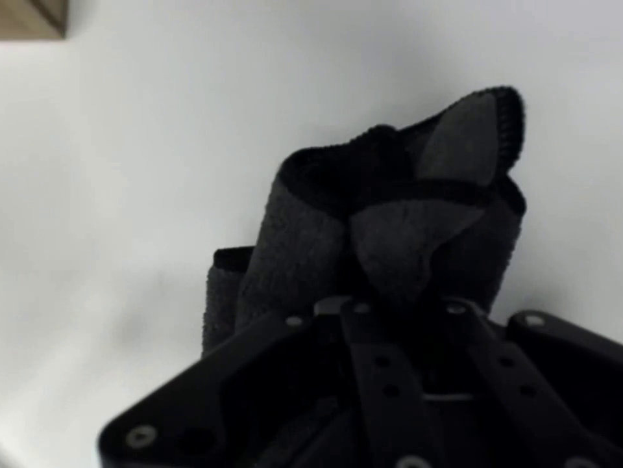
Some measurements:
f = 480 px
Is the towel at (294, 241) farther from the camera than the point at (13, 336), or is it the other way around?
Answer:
The point at (13, 336)
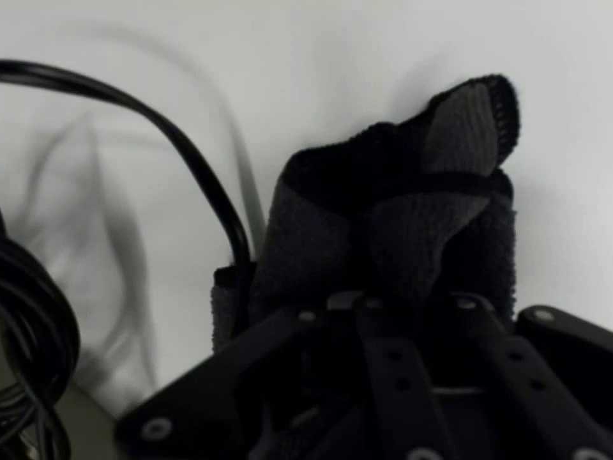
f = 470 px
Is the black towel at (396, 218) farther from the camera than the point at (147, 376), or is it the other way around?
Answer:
The point at (147, 376)
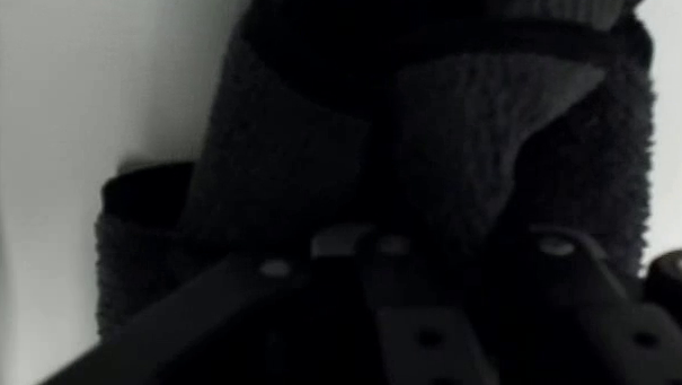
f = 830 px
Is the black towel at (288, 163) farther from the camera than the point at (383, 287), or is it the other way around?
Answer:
The black towel at (288, 163)
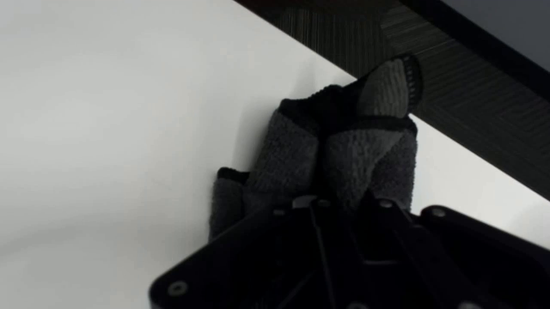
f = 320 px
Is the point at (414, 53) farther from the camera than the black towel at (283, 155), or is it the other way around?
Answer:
The point at (414, 53)
